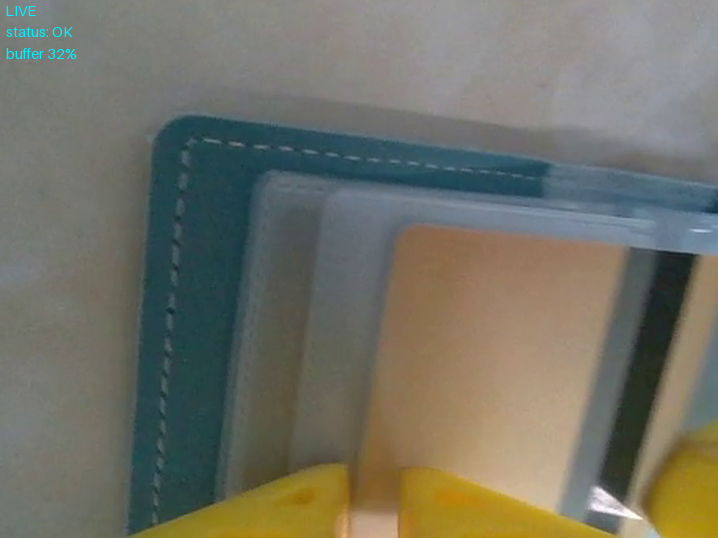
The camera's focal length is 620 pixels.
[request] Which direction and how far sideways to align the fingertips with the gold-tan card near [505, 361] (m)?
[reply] 0.021 meters to the right
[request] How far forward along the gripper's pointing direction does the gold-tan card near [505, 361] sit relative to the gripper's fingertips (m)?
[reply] 0.014 meters
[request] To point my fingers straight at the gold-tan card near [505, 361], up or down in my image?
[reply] Up
